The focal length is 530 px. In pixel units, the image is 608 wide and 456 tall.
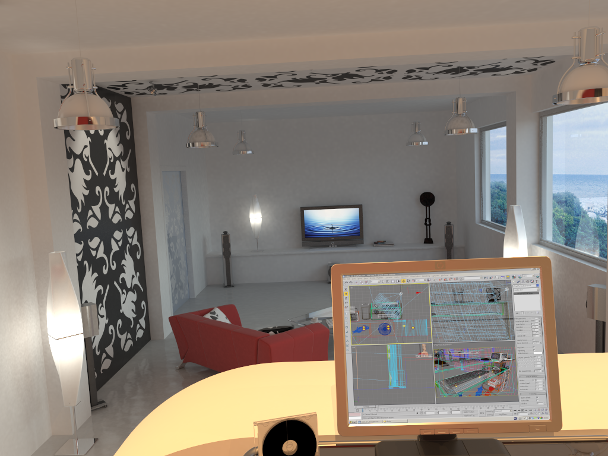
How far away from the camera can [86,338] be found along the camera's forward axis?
5415 mm

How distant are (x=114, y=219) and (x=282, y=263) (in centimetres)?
512

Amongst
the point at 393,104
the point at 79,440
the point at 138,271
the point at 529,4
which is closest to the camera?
the point at 529,4

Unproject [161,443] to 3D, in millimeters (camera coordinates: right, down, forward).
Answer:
(-377, 573, 1397)

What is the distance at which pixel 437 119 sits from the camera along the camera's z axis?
37.4 feet

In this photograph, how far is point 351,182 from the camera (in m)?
11.6

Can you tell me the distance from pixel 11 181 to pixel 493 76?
19.4 feet

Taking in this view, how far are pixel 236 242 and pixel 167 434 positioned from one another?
10.5m

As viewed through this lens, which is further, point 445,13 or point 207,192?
point 207,192

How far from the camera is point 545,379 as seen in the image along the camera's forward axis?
1.08 m

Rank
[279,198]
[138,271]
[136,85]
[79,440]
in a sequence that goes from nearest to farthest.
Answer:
[79,440] < [136,85] < [138,271] < [279,198]

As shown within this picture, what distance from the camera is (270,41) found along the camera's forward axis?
4488 mm

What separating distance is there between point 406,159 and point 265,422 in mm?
10878

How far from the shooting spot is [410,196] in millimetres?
11619

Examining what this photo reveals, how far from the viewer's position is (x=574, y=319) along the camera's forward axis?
612cm

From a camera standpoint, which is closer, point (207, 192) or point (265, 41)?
point (265, 41)

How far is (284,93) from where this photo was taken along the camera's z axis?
7.28m

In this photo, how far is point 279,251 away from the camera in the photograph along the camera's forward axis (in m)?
11.4

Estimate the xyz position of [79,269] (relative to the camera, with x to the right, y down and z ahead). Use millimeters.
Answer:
(-2418, 444, 5666)

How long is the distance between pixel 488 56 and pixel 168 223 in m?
6.16

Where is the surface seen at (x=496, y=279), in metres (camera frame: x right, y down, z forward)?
(0.40, 0.11, 1.10)

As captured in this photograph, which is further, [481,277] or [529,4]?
[529,4]

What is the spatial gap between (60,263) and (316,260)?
718 centimetres
